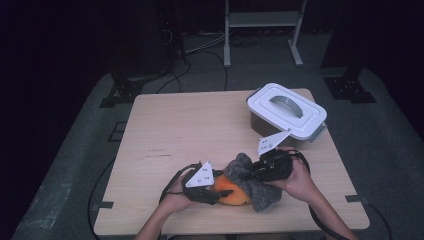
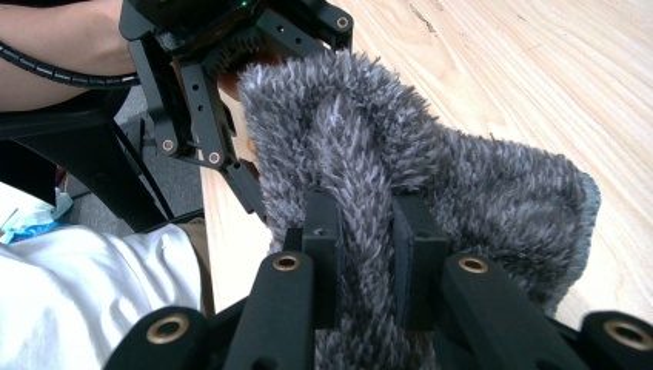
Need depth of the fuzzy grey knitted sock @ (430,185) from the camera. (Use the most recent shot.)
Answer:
3.7 inches
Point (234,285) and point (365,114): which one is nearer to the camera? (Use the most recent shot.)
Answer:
Point (365,114)
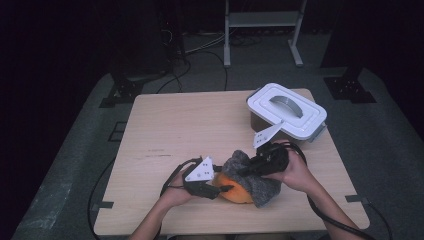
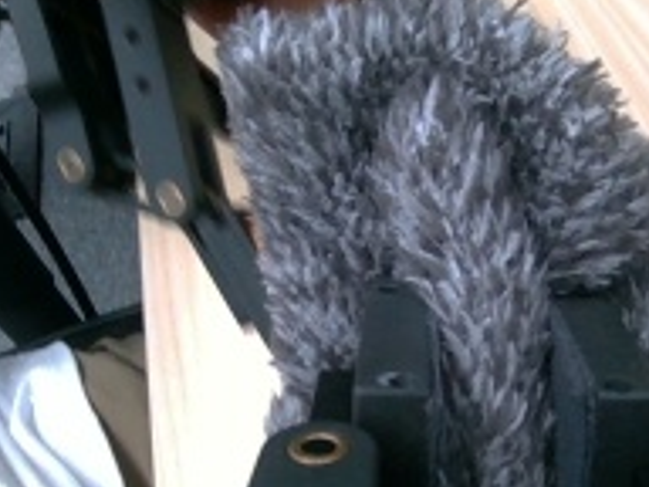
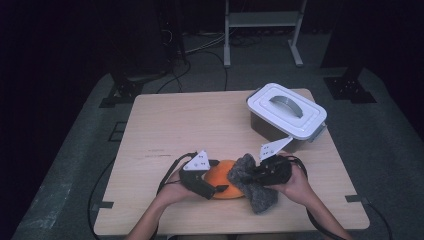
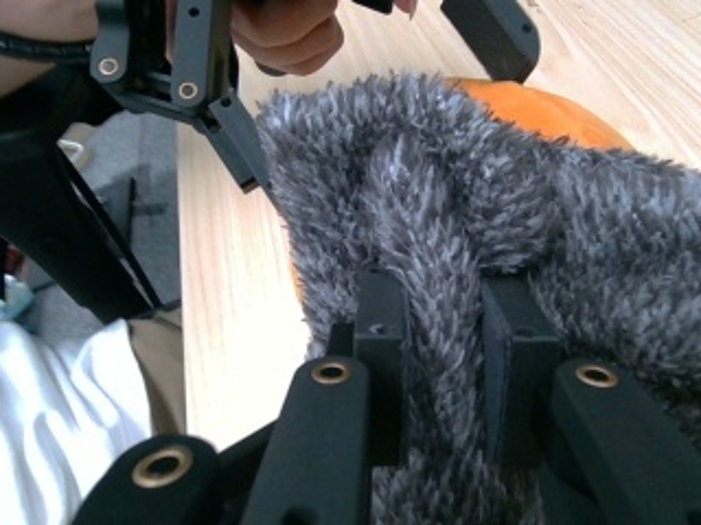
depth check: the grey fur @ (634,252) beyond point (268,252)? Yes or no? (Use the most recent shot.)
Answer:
No
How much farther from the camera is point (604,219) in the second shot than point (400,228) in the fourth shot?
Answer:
4.9 inches
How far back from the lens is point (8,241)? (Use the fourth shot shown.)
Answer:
19.9 inches
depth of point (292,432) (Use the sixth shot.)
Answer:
2.3 inches
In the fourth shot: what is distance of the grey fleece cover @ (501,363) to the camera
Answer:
3.3 inches
